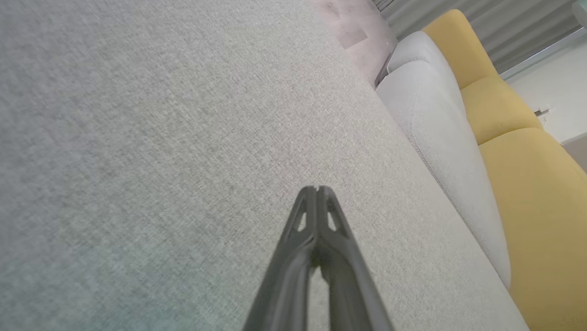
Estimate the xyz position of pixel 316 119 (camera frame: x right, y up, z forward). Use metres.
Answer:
(0.019, 0.036, 0.221)

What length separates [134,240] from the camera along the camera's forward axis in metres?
0.110

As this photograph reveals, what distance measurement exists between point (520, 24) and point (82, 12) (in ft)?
12.662

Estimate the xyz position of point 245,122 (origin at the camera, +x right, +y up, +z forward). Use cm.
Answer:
(-2.8, 2.5, 16.9)

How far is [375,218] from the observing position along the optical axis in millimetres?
216

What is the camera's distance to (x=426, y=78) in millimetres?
1085

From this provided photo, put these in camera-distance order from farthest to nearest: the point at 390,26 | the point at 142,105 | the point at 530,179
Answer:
the point at 390,26 → the point at 530,179 → the point at 142,105

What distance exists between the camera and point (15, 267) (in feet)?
0.287

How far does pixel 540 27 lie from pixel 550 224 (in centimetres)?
302.2

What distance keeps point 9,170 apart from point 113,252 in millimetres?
42

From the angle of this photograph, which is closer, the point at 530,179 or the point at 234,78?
the point at 234,78

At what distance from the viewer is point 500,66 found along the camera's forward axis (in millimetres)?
2967

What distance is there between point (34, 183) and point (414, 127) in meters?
0.664

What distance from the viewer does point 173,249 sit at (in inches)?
4.58

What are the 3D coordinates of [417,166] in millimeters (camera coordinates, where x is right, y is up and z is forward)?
(162, -1, 355)

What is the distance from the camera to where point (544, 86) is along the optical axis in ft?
7.043

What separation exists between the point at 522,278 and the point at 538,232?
190 millimetres

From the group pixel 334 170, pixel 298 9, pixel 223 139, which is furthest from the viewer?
pixel 298 9

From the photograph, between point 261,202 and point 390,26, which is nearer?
point 261,202

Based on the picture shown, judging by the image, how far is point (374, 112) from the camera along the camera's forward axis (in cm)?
32.8

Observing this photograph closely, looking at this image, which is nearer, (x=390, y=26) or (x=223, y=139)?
(x=223, y=139)

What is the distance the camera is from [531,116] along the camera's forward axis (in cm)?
145.2

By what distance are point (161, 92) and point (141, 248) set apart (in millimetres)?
74
